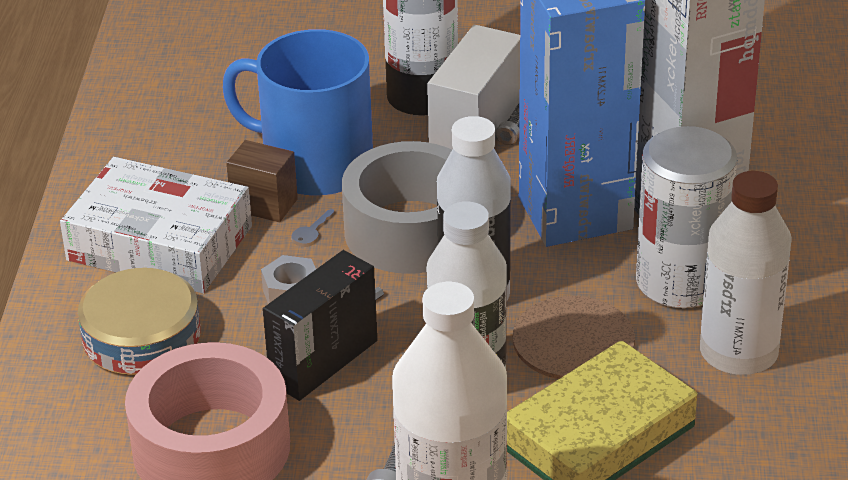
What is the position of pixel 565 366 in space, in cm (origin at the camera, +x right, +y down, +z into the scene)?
(10.0, 8.9, 148.7)

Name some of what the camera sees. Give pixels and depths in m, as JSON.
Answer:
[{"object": "can", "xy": [681, 211], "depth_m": 1.478}]

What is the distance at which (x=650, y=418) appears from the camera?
1.404 meters

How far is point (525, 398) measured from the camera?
1.468 m

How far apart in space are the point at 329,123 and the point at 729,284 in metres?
0.352

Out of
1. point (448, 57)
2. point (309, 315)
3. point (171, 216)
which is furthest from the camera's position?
point (448, 57)

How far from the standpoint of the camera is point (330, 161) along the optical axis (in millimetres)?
1635

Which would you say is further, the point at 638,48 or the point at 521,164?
the point at 521,164

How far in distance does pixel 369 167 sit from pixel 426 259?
0.090 meters

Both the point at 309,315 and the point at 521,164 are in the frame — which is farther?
the point at 521,164

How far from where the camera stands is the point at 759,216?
141.2 cm

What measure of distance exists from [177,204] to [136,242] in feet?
0.158

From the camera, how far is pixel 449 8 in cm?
168.3

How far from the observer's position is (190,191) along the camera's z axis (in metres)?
1.596

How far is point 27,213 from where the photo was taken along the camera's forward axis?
307.8 cm

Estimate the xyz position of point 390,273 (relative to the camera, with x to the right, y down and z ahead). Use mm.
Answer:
(-25, 25, 1577)

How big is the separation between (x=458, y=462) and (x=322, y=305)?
21.4cm

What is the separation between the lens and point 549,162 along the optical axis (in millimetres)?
1547
